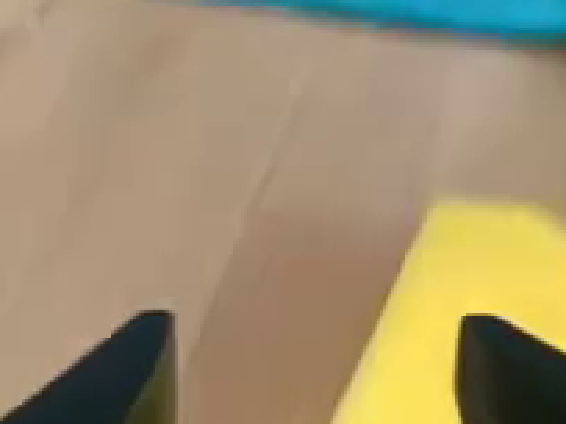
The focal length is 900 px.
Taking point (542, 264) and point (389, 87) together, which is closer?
point (542, 264)

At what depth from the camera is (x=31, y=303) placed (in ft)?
0.754

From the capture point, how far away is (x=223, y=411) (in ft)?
0.714

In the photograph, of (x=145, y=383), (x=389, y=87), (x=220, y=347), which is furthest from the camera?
(x=389, y=87)

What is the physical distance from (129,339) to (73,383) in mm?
14

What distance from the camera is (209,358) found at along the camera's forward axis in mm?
228

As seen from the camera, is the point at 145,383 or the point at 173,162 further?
the point at 173,162

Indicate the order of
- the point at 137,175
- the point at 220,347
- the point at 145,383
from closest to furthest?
the point at 145,383, the point at 220,347, the point at 137,175

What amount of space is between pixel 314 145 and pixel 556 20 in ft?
0.402

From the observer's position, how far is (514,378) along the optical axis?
0.296 ft

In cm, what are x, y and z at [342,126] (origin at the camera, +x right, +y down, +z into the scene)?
(1.9, -2.8, 29.9)

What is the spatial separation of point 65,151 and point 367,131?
9.8 centimetres

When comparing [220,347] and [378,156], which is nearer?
[220,347]

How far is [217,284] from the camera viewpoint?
24.4cm

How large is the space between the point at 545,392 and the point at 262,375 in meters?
0.148

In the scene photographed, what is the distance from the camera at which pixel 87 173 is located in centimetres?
26.5

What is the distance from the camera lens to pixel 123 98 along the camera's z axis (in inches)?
11.43

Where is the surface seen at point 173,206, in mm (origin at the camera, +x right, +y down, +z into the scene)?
(-32, -2, 262)

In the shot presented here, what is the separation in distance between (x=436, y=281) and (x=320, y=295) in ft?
0.111

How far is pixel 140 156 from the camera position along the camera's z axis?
0.273 m

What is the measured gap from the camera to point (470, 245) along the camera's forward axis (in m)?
0.266

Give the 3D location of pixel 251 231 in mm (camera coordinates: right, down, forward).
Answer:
(-10, 6, 260)

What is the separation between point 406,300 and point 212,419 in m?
0.067
